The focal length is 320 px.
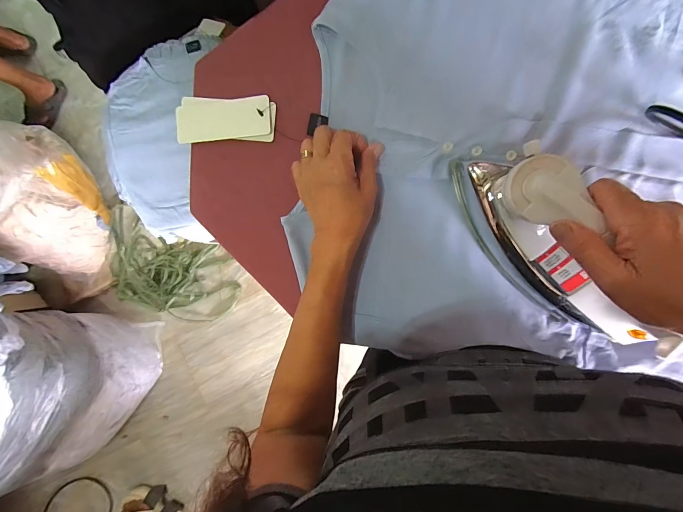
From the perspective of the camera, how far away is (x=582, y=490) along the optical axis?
138 mm

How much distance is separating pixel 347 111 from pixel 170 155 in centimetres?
42.6

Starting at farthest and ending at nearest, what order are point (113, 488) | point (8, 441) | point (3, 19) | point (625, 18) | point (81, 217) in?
point (3, 19), point (113, 488), point (81, 217), point (8, 441), point (625, 18)

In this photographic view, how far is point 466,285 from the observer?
36.7 cm

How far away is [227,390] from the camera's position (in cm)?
130.5

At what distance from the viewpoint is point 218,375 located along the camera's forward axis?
129.0 cm

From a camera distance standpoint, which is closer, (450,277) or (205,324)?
(450,277)

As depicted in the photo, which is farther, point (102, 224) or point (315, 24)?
point (102, 224)

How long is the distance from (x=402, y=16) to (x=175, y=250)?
1151 mm

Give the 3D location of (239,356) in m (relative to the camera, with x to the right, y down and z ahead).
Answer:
(-0.419, 0.411, 1.329)

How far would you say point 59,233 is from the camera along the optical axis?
1.09 metres

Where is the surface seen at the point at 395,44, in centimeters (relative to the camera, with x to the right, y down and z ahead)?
(6.0, -23.6, 36.1)

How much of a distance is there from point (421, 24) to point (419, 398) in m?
0.38

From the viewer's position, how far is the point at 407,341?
38.1 centimetres

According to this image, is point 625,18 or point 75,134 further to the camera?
point 75,134

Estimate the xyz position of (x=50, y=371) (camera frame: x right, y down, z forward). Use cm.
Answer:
(-80.7, 32.2, 89.9)

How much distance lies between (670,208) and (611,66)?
0.21 metres

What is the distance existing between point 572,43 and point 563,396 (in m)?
0.36

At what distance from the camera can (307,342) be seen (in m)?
0.32

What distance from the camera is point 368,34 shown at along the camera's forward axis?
0.36m

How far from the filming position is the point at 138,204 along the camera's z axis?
64.7 cm

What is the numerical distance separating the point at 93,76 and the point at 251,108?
2.033 feet

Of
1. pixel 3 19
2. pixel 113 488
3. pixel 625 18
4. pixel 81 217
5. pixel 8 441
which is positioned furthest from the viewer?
pixel 3 19
